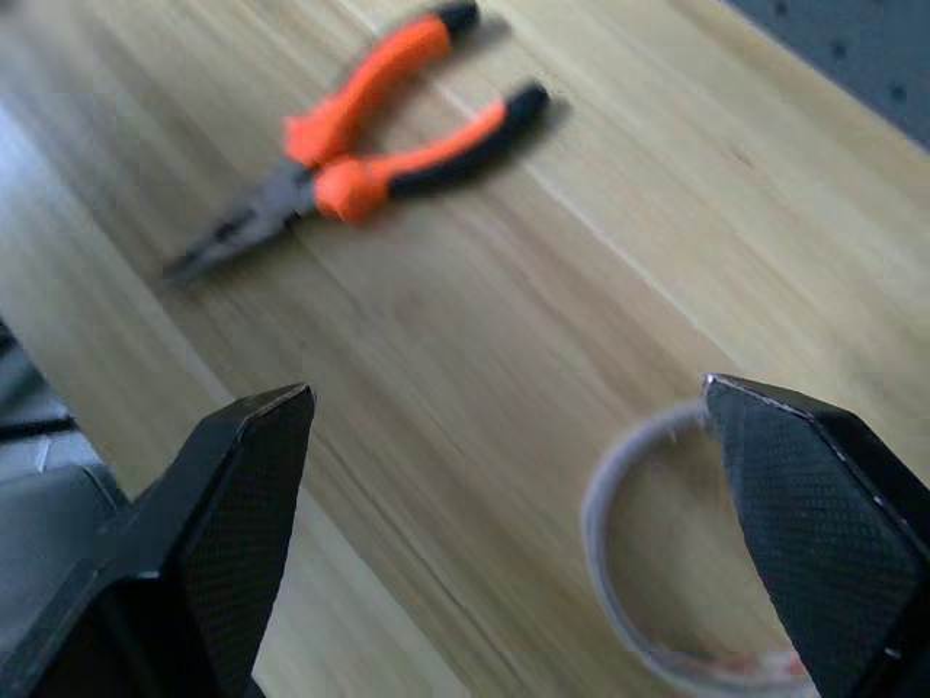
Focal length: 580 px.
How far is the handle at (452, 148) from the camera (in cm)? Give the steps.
True span ≈ 9.1 cm
Edge pixels: (317, 203), (542, 113)
Span in the image = √((542 - 317)² + (203 - 113)²) = 242 px
Distance = focal length × true span / span in the image = 580 × 9.1 / 242 = 21.8 cm
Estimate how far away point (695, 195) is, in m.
0.207
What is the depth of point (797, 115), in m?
0.210
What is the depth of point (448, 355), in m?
0.205
